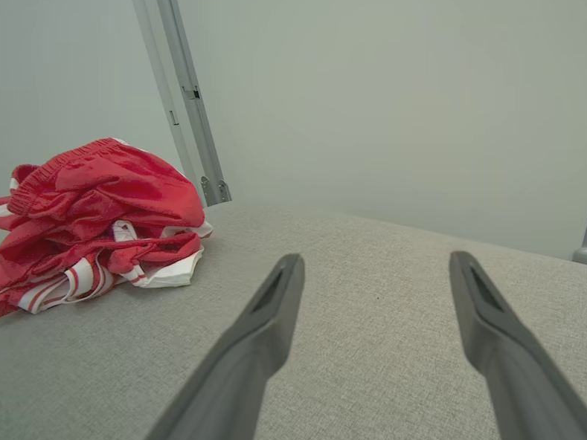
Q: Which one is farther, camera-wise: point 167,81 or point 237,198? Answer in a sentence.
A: The farther one is point 237,198.
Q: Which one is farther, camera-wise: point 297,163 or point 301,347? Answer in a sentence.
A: The farther one is point 297,163.
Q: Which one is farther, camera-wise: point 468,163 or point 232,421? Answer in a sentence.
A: The farther one is point 468,163.
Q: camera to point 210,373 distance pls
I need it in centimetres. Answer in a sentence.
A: Point 210,373 sits about 7.2cm away.
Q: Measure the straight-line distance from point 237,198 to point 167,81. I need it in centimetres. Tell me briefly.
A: Estimated: 36.1cm.
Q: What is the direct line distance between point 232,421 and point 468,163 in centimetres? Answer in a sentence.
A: They're about 68.6cm apart.
